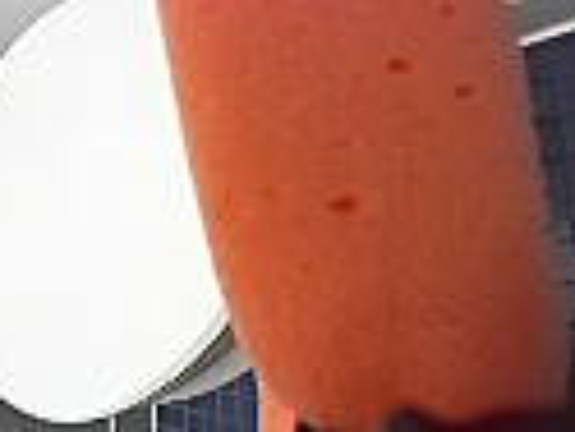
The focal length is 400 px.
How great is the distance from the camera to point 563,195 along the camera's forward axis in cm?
52.3

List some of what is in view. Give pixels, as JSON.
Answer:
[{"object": "shut lid", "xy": [75, 232]}, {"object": "sponge", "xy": [365, 218]}]

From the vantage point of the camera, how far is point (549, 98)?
21.26 inches

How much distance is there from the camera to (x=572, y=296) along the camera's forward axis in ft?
1.67

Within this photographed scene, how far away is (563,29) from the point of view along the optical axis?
21.10 inches

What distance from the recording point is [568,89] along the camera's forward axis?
53.0cm
